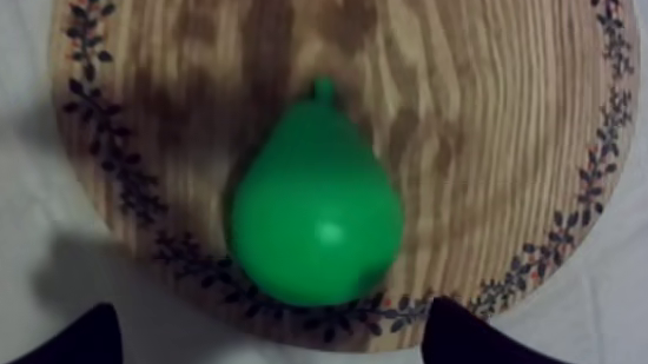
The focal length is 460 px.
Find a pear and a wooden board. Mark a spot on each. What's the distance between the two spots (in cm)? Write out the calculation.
Pear: pixel (317, 214), depth ≈ 16.2 cm
Wooden board: pixel (474, 46), depth ≈ 20.5 cm
Difference across the image ≈ 11.8 cm
Depth difference = 20.5 − 16.2 = 4.3 cm
Distance = √(difference across the image² + depth difference²) = √(11.8² + 4.3²) = 12.6 cm
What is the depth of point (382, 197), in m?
0.17
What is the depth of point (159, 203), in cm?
22.0
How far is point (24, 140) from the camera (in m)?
0.23
